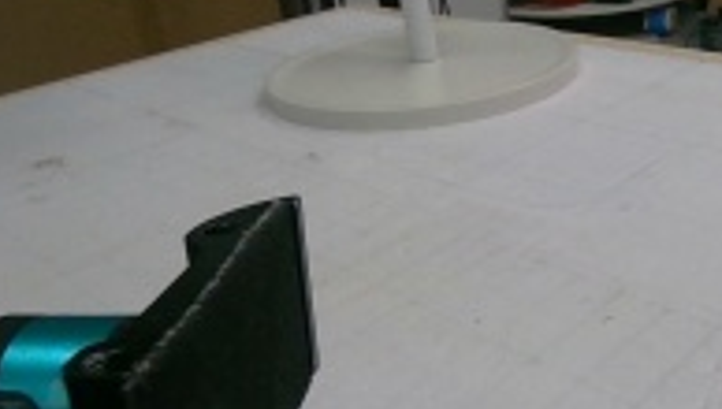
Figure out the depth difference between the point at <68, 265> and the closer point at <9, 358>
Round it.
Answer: 29 cm.
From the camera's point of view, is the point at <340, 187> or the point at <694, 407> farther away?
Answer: The point at <340, 187>.
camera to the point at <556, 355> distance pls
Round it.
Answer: 25 cm.
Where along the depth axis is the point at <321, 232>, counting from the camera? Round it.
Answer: 36 cm.
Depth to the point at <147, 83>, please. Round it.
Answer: 64 cm.
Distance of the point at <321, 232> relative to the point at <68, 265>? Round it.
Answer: 11 cm.
